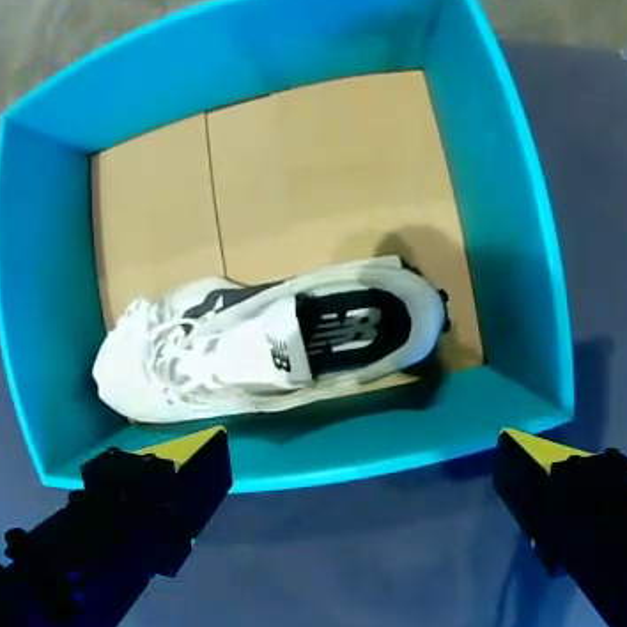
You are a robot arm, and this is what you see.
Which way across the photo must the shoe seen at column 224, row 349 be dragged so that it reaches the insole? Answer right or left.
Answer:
right
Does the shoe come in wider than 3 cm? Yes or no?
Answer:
Yes.
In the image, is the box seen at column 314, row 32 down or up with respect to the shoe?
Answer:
up
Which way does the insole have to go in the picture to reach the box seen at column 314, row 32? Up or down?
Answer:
up
